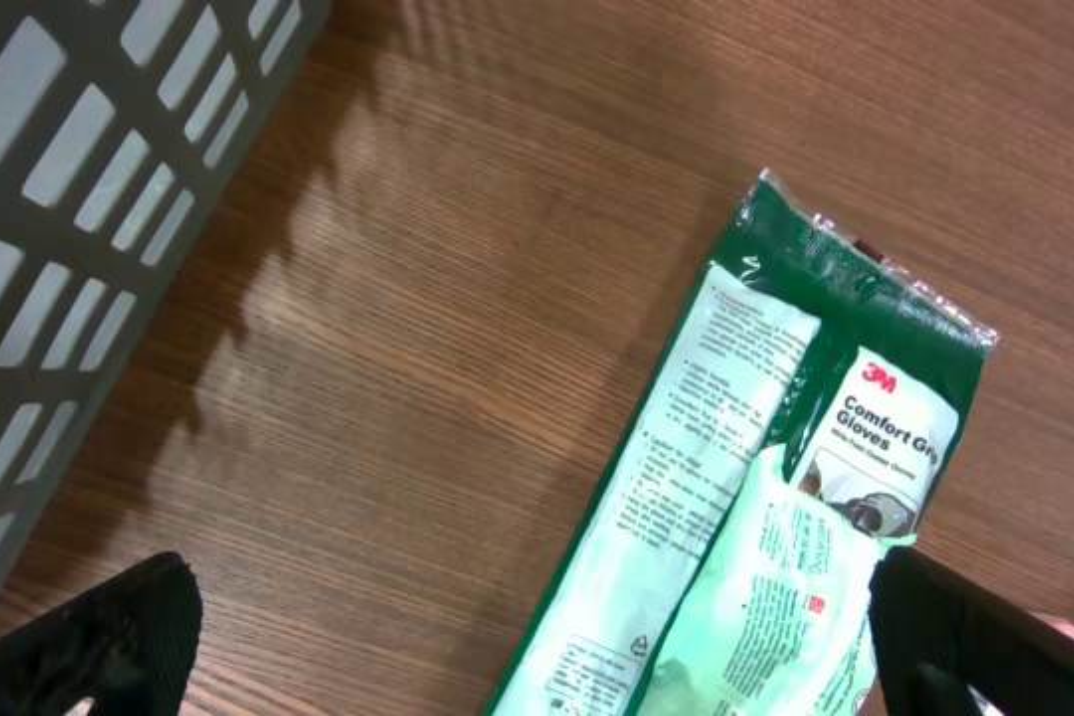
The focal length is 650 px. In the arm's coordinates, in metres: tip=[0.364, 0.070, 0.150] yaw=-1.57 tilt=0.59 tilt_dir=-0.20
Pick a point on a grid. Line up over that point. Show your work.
Grid: at (86, 106)
Going straight down, the gripper lands at: (478, 494)
Error right in the picture ≈ -0.090 m
Error up in the picture ≈ 0.090 m
Picture right, in the arm's axes = (cos(yaw), sin(yaw)) = (cos(-1.57), sin(-1.57)) = (0.001, -1.000)
Picture up, in the arm's axes = (-sin(yaw), cos(yaw)) = (1.000, 0.001)
Move = error right · picture right + error up · picture up = -0.090 · (0.001, -1.000) + 0.090 · (1.000, 0.001) = (0.090, 0.090) m
Goal = tip + move = (0.364, 0.070) + (0.090, 0.090) = (0.454, 0.160) m
Distance to move = √(0.090² + 0.090²) = 0.127 m
Already lined up (within 0.02 m)? 0.127 ≥ 0.02, so no
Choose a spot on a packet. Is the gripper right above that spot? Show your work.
Packet: at (776, 376)
Going straight down, the gripper lands at: (478, 494)
Error right in the picture ≈ 0.120 m
Error up in the picture ≈ 0.049 m
Picture right, in the arm's axes = (cos(yaw), sin(yaw)) = (cos(-1.57), sin(-1.57)) = (0.001, -1.000)
Picture up, in the arm's axes = (-sin(yaw), cos(yaw)) = (1.000, 0.001)
Move = error right · picture right + error up · picture up = 0.120 · (0.001, -1.000) + 0.049 · (1.000, 0.001) = (0.049, -0.120) m
Goal = tip + move = (0.364, 0.070) + (0.049, -0.120) = (0.413, -0.050) m
Distance to move = √(0.049² + (-0.120)²) = 0.130 m
Lined up (within 0.02 m)? 0.130 ≥ 0.02, so no
